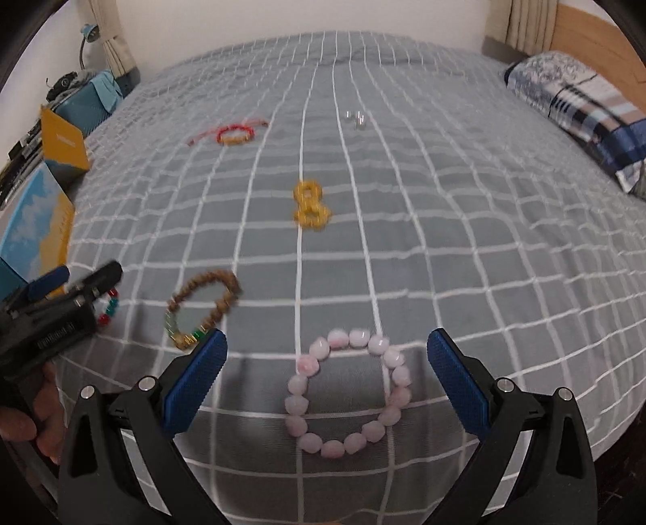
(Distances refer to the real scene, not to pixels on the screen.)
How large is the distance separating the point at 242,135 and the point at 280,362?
299mm

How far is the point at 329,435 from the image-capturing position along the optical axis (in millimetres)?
110

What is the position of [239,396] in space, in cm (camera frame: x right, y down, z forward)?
(-5.3, 7.8, 12.3)

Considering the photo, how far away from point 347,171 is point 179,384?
0.746ft

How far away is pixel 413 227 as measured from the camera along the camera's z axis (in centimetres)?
19.7

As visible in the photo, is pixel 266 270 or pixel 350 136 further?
pixel 350 136

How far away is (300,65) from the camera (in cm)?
58.5

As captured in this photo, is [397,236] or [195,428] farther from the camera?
[397,236]

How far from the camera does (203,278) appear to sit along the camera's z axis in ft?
0.56

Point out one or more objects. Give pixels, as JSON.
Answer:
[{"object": "yellow bead bracelet", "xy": [310, 205]}, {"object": "pink bead bracelet", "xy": [348, 392]}, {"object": "red cord bracelet", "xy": [235, 134]}, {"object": "brown wooden bead bracelet", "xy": [202, 309]}]

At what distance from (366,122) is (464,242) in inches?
8.68

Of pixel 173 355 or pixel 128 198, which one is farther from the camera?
pixel 128 198

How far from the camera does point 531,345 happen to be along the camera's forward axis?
130 millimetres

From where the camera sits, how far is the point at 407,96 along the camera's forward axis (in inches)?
16.03

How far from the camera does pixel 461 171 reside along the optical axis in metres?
0.24

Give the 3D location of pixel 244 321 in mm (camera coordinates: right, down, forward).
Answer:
(-56, 39, 154)

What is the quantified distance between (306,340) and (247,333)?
0.04 metres

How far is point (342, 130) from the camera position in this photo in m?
0.29
